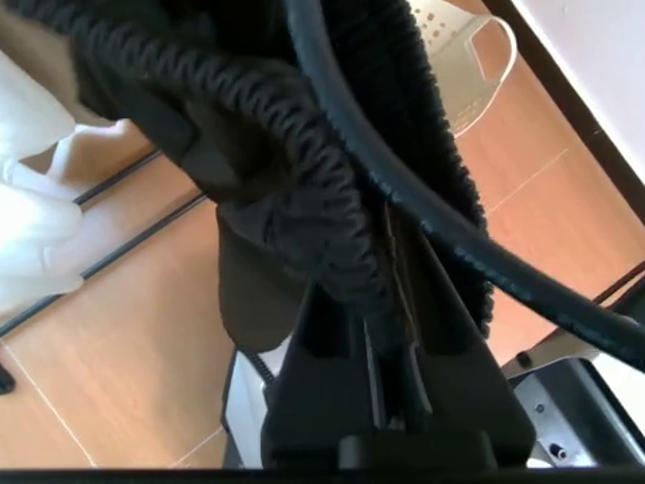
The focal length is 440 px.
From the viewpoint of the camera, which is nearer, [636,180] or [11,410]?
[11,410]

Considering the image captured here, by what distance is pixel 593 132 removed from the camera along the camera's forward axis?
1.27 meters

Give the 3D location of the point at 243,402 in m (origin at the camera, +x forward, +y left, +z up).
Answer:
(0.876, 0.153, -0.320)

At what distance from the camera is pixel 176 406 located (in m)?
1.10

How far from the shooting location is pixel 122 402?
1.08 meters

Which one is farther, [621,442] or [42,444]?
[42,444]

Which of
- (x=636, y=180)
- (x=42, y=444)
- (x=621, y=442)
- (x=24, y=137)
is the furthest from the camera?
(x=636, y=180)

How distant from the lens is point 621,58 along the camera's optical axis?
1.08m

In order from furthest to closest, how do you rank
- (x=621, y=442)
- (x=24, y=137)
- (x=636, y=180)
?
1. (x=636, y=180)
2. (x=24, y=137)
3. (x=621, y=442)

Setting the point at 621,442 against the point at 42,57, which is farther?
the point at 42,57

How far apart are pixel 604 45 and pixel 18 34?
50.88 inches

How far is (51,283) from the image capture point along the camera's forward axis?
0.75 metres

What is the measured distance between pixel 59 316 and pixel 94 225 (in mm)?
240

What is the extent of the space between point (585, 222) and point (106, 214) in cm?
134.7

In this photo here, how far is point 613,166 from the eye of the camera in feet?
4.18

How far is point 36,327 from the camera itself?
42.71 inches

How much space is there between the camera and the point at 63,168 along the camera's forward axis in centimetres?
112.2

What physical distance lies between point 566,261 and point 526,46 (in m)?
0.67

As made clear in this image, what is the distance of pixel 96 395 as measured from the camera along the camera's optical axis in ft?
3.54

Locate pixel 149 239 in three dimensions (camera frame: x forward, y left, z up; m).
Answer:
(1.140, 0.439, 0.006)

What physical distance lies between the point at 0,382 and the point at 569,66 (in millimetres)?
1693

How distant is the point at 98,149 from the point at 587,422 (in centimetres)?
118.6

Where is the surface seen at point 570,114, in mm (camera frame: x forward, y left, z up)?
(1306, -766, 392)
